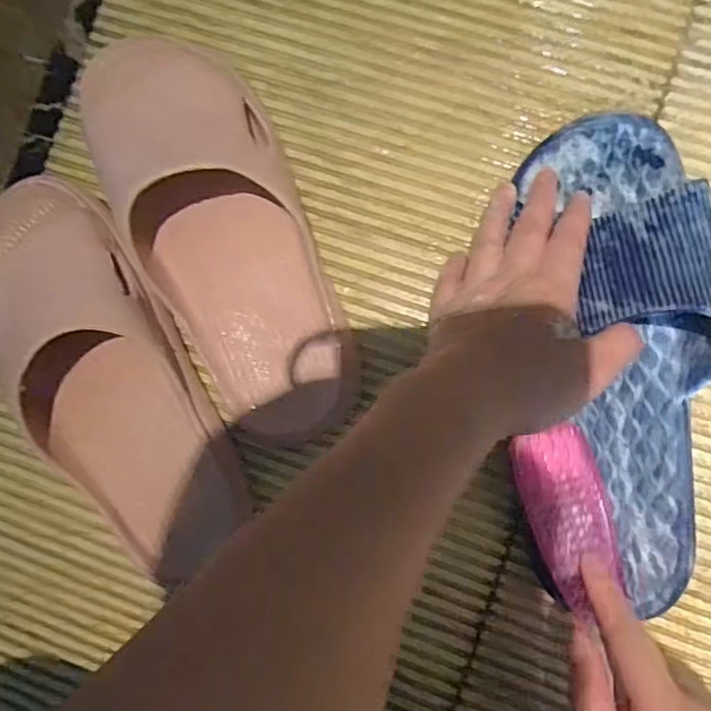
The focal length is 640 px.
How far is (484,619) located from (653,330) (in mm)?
192

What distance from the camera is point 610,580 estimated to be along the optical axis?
12.30 inches

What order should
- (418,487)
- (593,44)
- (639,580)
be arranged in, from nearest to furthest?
1. (418,487)
2. (639,580)
3. (593,44)

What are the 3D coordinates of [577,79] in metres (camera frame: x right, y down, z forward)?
(0.133, -0.165, 0.385)

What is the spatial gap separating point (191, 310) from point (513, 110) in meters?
0.226

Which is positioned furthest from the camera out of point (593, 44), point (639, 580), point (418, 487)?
point (593, 44)

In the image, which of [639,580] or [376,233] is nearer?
[639,580]

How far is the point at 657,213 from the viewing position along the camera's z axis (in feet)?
1.096

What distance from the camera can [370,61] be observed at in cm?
39.4

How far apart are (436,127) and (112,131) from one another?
7.48 inches

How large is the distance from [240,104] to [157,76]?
5.5 centimetres

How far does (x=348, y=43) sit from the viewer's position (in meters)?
0.396

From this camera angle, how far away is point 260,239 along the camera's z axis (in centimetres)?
37.8

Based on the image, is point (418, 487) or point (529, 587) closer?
point (418, 487)

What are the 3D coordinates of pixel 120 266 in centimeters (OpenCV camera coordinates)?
(-13.6, -5.2, 37.3)

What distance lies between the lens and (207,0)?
1.325ft

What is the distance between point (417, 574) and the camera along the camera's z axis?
0.746 ft

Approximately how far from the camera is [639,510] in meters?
0.353

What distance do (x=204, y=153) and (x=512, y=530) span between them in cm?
27.4

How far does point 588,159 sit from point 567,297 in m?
0.104

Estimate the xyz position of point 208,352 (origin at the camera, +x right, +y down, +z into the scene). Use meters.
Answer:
(-0.086, -0.002, 0.378)

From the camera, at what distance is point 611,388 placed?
36.0 centimetres

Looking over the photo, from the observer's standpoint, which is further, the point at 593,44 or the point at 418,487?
the point at 593,44
